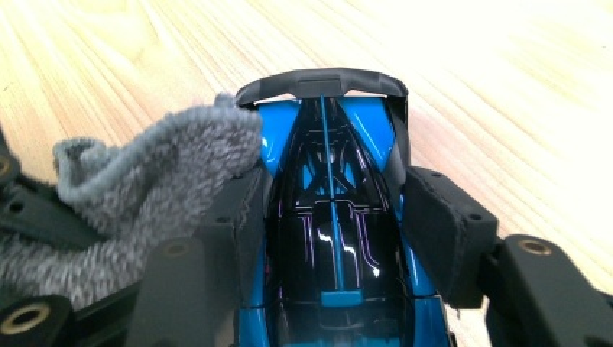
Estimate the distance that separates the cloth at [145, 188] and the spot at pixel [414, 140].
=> I'd say 11.7 cm.
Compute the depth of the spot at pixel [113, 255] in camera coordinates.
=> Approximately 9.9 cm.
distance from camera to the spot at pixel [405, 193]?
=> Estimated at 9.1 cm.
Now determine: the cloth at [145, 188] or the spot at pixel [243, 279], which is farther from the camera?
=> The cloth at [145, 188] is farther.
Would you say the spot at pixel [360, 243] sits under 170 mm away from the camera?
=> Yes
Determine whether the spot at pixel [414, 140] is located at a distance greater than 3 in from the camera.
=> Yes
